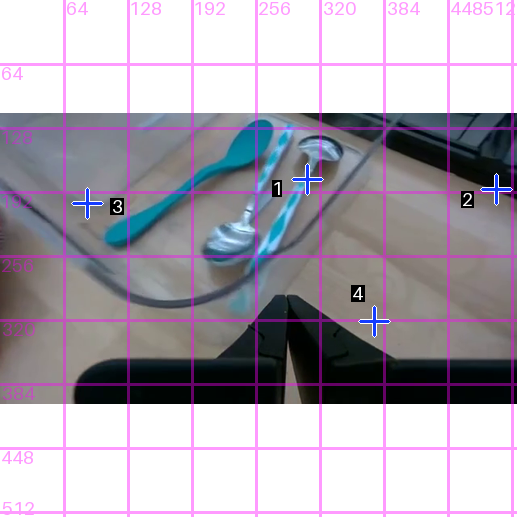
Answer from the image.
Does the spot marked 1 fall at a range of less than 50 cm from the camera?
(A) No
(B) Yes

B

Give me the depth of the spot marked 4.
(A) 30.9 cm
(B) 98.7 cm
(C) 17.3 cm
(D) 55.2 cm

C

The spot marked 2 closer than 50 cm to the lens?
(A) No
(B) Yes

B

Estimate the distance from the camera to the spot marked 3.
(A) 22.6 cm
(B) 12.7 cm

A

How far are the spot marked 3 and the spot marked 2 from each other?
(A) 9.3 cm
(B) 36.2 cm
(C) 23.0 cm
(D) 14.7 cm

B

